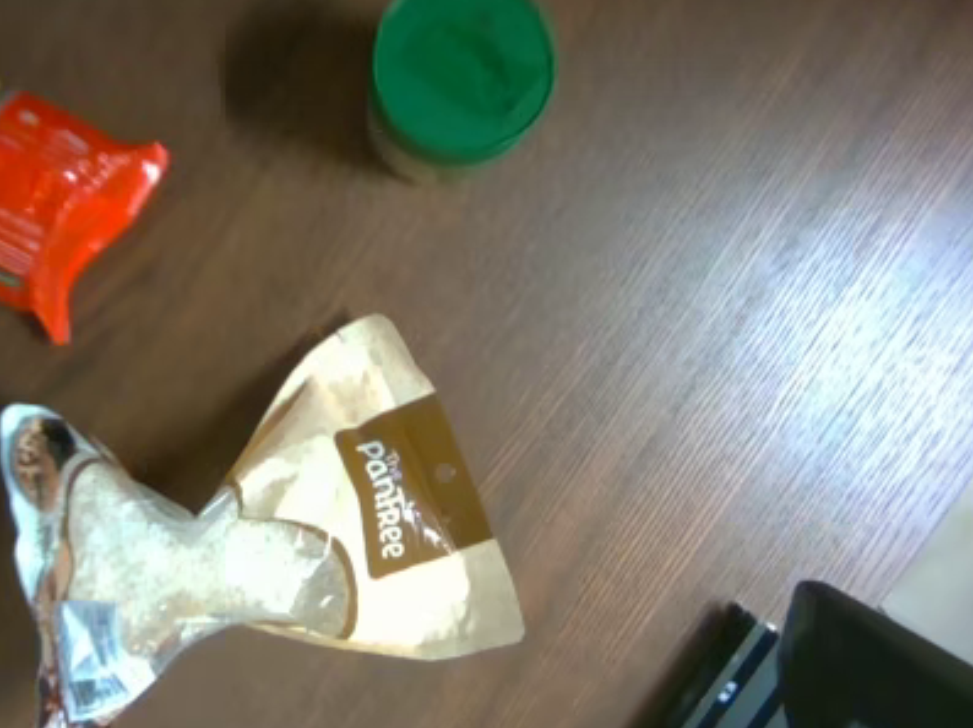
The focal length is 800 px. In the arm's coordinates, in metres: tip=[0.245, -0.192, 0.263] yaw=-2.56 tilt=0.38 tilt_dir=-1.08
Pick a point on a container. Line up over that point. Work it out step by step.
Container: at (461, 52)
Going straight down, the gripper lands at: (358, 382)
Gap right in the picture ~ 0.036 m
Gap up in the picture ~ 0.124 m
Picture right, in the arm's axes = (cos(yaw), sin(yaw)) = (cos(-2.56), sin(-2.56)) = (-0.836, -0.549)
Picture up, in the arm's axes = (-sin(yaw), cos(yaw)) = (0.549, -0.836)
Move = gap right * picture right + gap up * picture up = 0.036 * (-0.836, -0.549) + 0.124 * (0.549, -0.836) = (0.038, -0.123) m
Target = tip + move = (0.245, -0.192) + (0.038, -0.123) = (0.283, -0.315) m
Distance to move = sqrt(0.038**2 + (-0.123)**2) = 0.129 m
Lined up before moving (within 0.02 m)? 0.129 >= 0.02, so no
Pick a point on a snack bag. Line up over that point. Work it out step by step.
Snack bag: at (336, 555)
Going straight down, the gripper lands at: (358, 382)
Gap right in the picture ~ -0.009 m
Gap up in the picture ~ -0.067 m
Picture right, in the arm's axes = (cos(yaw), sin(yaw)) = (cos(-2.56), sin(-2.56)) = (-0.836, -0.549)
Picture up, in the arm's axes = (-sin(yaw), cos(yaw)) = (0.549, -0.836)
Move = gap right * picture right + gap up * picture up = -0.009 * (-0.836, -0.549) + (-0.067) * (0.549, -0.836) = (-0.029, 0.061) m
Target = tip + move = (0.245, -0.192) + (-0.029, 0.061) = (0.216, -0.131) m
Distance to move = sqrt((-0.029)**2 + 0.061**2) = 0.068 m
Lined up before moving (within 0.02 m)? 0.068 >= 0.02, so no
